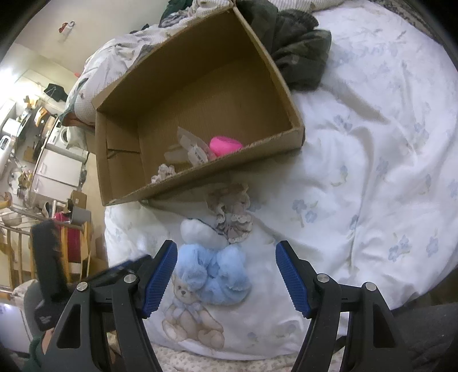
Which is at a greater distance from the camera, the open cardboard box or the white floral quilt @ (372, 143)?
the open cardboard box
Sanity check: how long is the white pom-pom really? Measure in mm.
54 mm
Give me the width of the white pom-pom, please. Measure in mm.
24 mm
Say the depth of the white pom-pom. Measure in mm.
177 mm
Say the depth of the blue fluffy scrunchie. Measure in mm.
177 mm
